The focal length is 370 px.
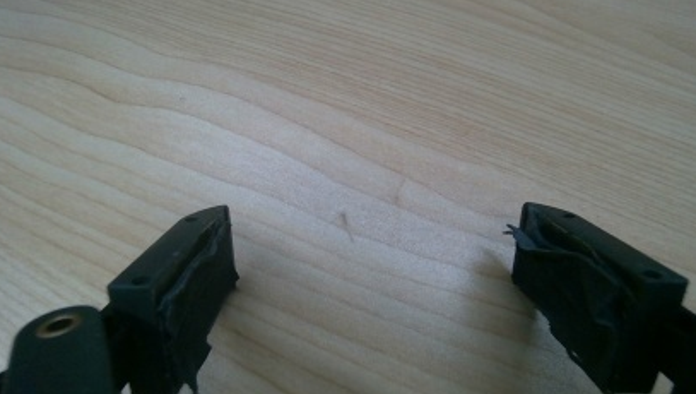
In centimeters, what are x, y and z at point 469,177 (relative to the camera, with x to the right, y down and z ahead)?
(3.9, -0.6, 12.0)

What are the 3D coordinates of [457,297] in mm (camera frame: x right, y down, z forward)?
(30, 27, 101)

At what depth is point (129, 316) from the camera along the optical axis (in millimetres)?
58

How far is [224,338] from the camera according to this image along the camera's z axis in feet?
0.311

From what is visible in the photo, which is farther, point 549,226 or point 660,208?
point 660,208

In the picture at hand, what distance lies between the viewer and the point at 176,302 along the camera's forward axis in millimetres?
62

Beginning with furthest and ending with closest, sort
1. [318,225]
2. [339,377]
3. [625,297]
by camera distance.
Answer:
[318,225] → [339,377] → [625,297]

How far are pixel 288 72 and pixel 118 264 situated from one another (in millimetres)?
87

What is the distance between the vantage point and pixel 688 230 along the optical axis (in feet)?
0.369

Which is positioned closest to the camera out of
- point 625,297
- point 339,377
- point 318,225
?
point 625,297

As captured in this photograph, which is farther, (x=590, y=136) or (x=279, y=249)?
(x=590, y=136)

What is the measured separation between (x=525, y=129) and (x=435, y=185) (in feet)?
0.136

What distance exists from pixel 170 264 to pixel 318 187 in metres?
0.060

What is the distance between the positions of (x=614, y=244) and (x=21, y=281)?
142mm

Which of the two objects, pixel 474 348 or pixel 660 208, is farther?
pixel 660 208

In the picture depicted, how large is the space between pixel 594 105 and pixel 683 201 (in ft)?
0.138

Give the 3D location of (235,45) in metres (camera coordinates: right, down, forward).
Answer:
(-0.045, -0.061, 0.148)

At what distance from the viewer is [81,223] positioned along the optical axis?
10.8 centimetres

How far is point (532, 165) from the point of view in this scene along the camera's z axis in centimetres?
12.3

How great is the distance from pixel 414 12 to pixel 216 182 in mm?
111

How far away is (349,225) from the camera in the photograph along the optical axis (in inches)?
4.38

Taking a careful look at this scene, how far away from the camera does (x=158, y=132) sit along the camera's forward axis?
0.126m

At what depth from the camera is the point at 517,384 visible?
91 millimetres
